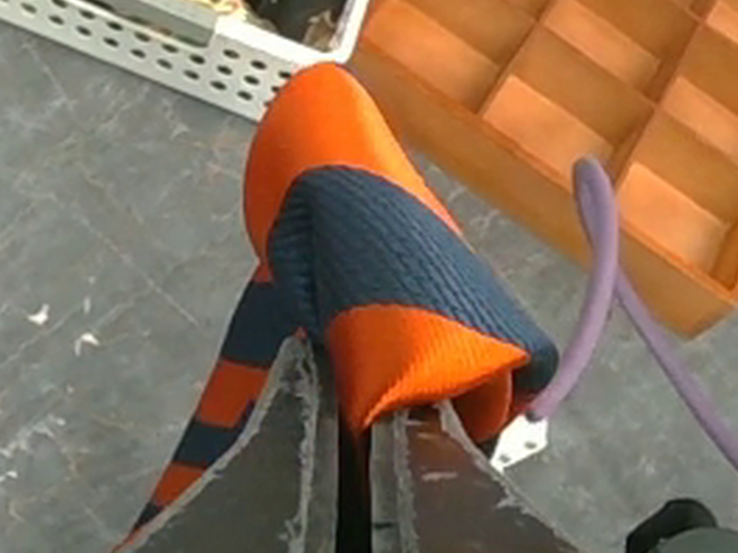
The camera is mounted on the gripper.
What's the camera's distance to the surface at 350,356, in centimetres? 12.4 cm.
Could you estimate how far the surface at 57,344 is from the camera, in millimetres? 563 mm.
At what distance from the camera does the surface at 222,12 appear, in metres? 0.575 m.
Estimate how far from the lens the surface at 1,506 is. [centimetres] 52.6 cm.
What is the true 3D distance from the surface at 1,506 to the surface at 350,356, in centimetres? 44.1 cm.
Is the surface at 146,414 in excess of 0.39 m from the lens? Yes.
